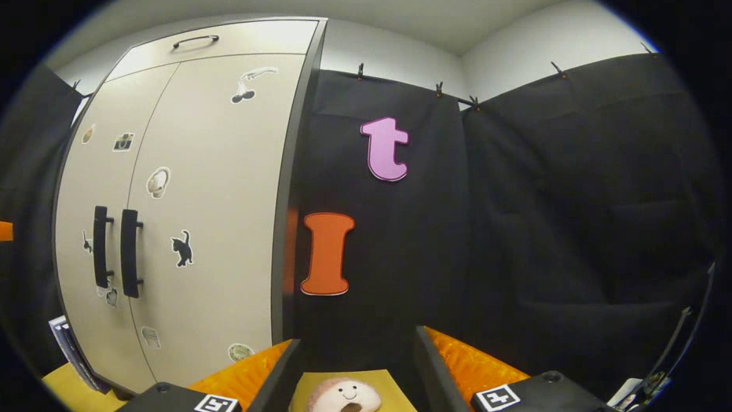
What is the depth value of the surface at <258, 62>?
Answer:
35.9 centimetres
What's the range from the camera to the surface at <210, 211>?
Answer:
31.3 centimetres
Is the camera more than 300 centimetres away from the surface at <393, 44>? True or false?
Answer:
False
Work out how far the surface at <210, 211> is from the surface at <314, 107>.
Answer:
74.0 centimetres
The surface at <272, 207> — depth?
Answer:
34.2 centimetres
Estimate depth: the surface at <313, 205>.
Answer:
82.6 centimetres
